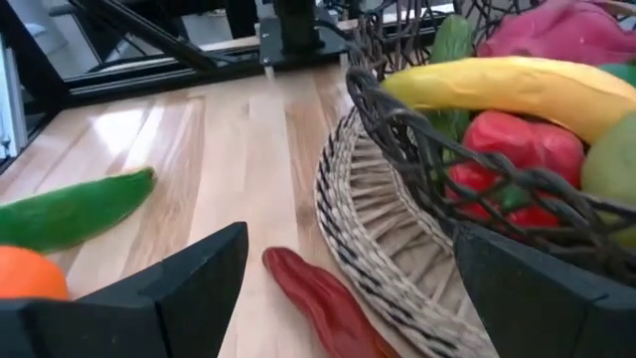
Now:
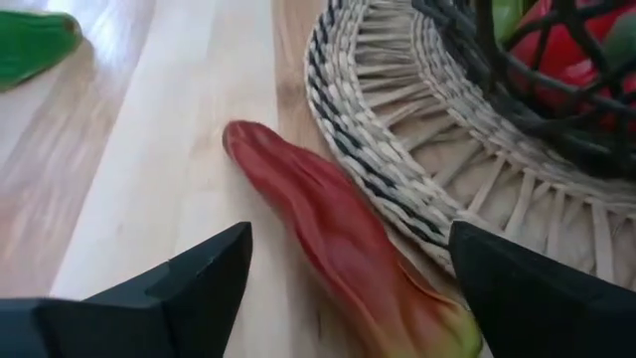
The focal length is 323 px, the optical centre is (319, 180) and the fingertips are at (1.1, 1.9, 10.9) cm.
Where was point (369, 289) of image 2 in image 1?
out of view
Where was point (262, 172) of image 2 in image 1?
[292, 288]
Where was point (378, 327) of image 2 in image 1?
out of view
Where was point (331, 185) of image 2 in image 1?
[335, 294]
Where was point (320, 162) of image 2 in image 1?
[328, 277]
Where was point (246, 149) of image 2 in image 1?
[280, 271]
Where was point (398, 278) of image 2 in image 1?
[378, 356]
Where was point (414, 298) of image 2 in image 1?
out of view
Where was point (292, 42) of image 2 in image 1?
[304, 171]
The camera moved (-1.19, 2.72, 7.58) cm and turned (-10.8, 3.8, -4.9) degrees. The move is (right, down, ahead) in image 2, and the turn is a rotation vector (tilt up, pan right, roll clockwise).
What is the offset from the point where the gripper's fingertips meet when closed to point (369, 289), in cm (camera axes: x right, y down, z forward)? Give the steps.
Match in image 1: out of view, so can't triangulate
Depth ≈ 9.4 cm
Right of the camera = (x - centre x) × depth / focal length = (369 - 319) × 9.4 / 323 = 1.5 cm
Down from the camera = (y - centre y) × depth / focal length = (289 - 180) × 9.4 / 323 = 3.2 cm
From the fingertips = (right, down, depth) - fingertips = (1.5, 3.2, 9.4) - (1.1, 1.9, 10.9) = (0.4, 1.3, -1.5) cm
Would closing now pinch that exact spot? yes
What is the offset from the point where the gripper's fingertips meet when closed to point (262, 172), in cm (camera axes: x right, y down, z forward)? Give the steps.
Match in image 1: (292, 288)
Lens distortion: small
Without the rotation = (292, 288) rotated by (10.8, -3.8, 4.9) degrees = (266, 221)
Disparity in y = 221 - 172 = 49 px
Pixels from centre = 221 - 180 = 41 px
Depth = (focal length × move down - pixels from centre × move ahead) / disparity = (323 × 2.72 - 41 × 7.58) / 49 = (878.56 - 310.78) / 49 = 567.78 / 49 = 11.6 cm
Right of the camera = (x - centre x) × depth / focal length = (262 - 319) × 11.6 / 323 = -2.0 cm
Down from the camera = (y - centre y) × depth / focal length = (172 - 180) × 11.6 / 323 = -0.3 cm
From the fingertips = (right, down, depth) - fingertips = (-2.0, -0.3, 11.6) - (1.1, 1.9, 10.9) = (-3.1, -2.2, 0.7) cm
Would closing now pinch that exact spot? maybe
